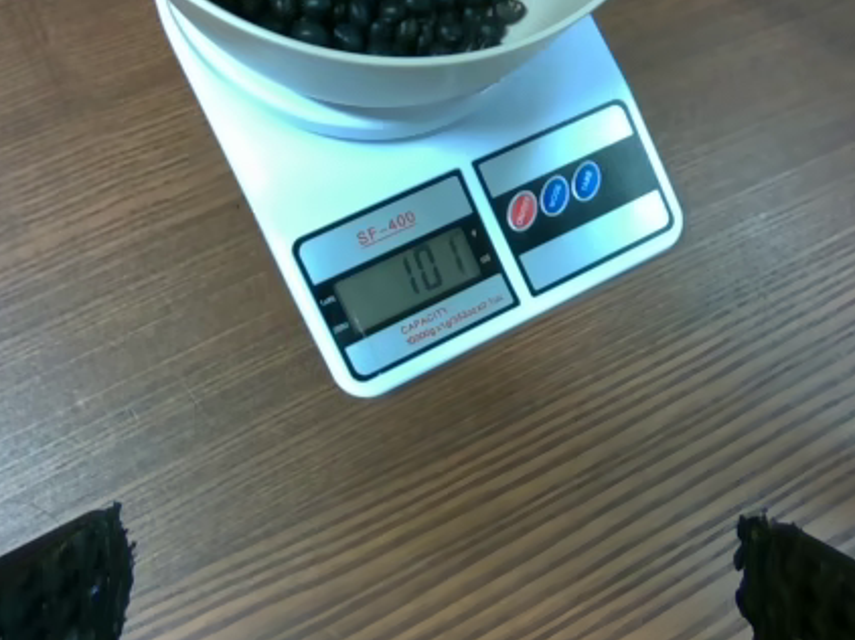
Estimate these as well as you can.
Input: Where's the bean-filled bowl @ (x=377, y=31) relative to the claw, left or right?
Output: Measured against the claw, the bean-filled bowl lies left.
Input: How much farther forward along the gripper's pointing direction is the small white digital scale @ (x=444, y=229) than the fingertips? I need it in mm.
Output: Projected onto the approach axis, the distance from the fingertips to the small white digital scale comes to 161 millimeters.
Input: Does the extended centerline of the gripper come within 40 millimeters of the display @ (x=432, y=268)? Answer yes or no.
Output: Yes.
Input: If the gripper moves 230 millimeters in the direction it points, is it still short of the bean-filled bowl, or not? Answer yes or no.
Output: No.
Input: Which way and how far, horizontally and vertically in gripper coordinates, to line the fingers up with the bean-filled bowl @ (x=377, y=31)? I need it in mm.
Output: The in-plane displacement from the gripper axis to the bean-filled bowl @ (x=377, y=31) amounts to 22 millimeters left and 63 millimeters up.
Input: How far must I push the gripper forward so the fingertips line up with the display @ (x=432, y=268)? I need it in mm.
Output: The gripper's remaining advance to be level with the display @ (x=432, y=268) is 154 millimeters.
